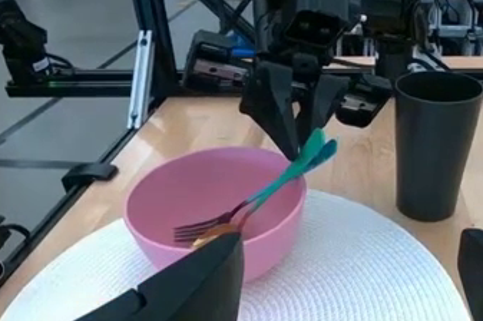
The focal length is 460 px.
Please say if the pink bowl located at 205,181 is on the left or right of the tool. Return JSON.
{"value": "left"}

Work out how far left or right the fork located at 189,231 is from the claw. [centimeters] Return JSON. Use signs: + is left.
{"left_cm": 11.6}

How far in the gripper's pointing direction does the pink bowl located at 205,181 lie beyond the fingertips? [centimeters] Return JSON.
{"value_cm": 30.8}

